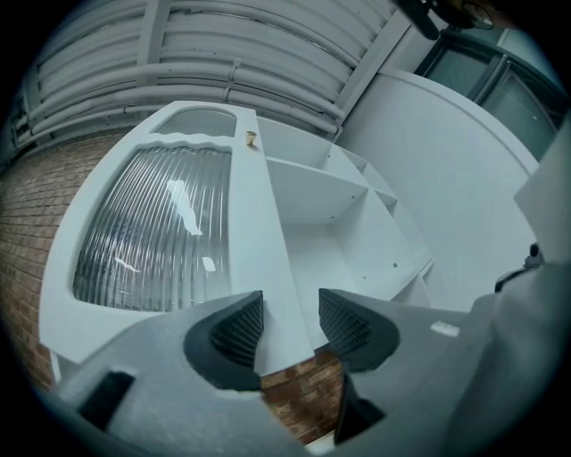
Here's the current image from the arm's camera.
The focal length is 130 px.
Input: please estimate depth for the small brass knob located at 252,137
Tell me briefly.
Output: 21.8 cm or so.
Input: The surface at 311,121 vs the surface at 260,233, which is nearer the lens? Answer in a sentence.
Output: The surface at 260,233 is the nearer one.
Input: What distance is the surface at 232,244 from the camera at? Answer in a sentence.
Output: Its depth is about 11.4 cm.
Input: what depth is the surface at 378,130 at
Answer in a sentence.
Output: It's about 88.3 cm away.
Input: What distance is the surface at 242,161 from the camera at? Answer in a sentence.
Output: It's about 19.6 cm away.
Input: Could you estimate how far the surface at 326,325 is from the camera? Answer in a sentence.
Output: The surface at 326,325 sits about 8.0 cm away.
